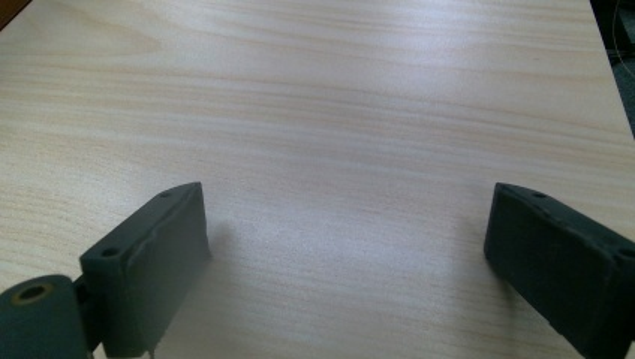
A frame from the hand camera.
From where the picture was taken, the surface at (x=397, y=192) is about 11 centimetres away.
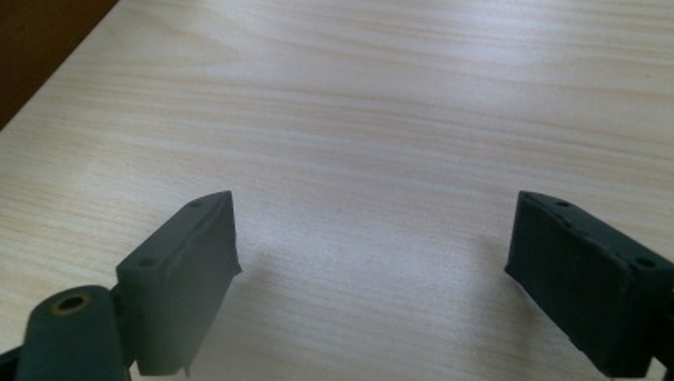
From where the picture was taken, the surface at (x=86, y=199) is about 12 centimetres away.
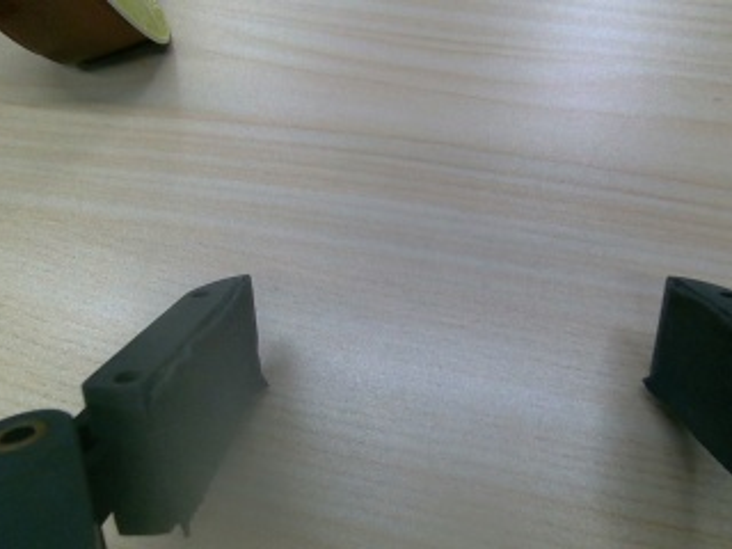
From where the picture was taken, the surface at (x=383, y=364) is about 10 centimetres away.
